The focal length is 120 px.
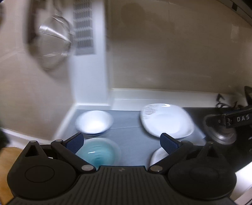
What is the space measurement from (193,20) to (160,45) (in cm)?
25.0

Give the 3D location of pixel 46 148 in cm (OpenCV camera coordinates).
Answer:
(-6.6, 3.8, 7.7)

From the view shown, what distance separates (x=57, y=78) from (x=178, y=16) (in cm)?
60.4

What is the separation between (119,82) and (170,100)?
306 mm

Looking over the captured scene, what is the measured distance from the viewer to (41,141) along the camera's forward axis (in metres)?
0.297

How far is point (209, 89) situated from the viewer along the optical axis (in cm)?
60.5

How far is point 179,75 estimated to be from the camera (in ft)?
1.877

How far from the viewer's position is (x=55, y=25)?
8.84 inches

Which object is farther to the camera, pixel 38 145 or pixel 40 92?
pixel 40 92

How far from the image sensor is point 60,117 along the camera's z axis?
37.3 cm

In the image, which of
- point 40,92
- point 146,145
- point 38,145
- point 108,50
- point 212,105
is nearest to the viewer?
point 38,145

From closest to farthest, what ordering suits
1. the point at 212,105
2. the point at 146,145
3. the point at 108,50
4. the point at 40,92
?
the point at 40,92 < the point at 146,145 < the point at 108,50 < the point at 212,105

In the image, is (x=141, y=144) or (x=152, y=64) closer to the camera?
(x=141, y=144)

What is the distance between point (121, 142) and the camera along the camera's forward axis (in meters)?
0.388

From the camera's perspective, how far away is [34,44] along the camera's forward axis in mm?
185

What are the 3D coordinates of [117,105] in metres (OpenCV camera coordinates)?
(-0.037, 0.003, 0.587)

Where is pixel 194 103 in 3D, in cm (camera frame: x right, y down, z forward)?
(42.6, -1.0, 61.3)

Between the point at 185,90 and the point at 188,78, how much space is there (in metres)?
0.077

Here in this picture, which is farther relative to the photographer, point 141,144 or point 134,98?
point 134,98

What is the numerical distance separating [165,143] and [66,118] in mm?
402

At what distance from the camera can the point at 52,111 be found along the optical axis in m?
0.320

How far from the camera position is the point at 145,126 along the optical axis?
0.429 m

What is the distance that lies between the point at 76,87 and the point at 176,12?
0.596 metres
